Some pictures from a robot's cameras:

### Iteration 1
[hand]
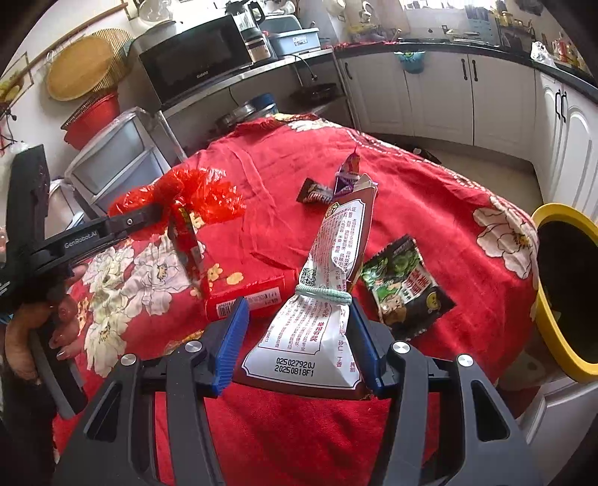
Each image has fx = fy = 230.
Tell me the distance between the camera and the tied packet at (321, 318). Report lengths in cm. 9.4cm.

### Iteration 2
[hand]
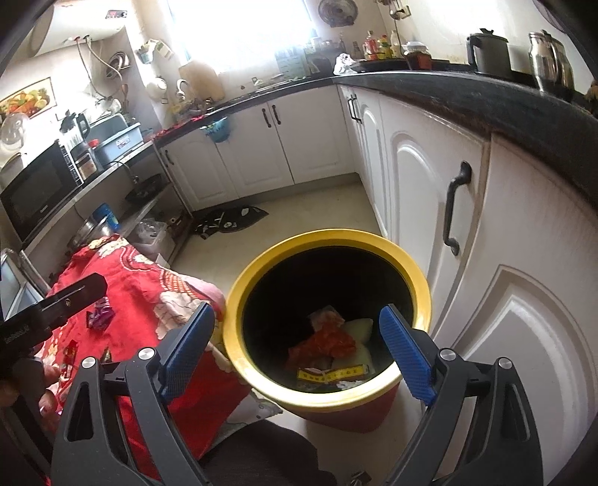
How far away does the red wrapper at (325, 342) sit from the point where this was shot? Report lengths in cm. 38.2cm.
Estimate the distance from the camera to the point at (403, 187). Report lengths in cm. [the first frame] 24.3cm.
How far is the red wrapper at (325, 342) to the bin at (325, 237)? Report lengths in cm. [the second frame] 18.6cm.
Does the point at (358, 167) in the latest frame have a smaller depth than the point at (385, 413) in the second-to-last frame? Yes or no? No.
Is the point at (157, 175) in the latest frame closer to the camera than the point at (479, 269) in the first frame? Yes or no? No.
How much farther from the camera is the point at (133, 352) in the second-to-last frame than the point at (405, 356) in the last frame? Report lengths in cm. 11.7cm.
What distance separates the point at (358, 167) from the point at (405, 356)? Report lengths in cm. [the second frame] 131.4cm.
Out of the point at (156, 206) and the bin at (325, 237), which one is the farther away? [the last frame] The point at (156, 206).
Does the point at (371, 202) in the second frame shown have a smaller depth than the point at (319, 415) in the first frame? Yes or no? No.
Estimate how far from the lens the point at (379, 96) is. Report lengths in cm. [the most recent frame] 42.2cm.
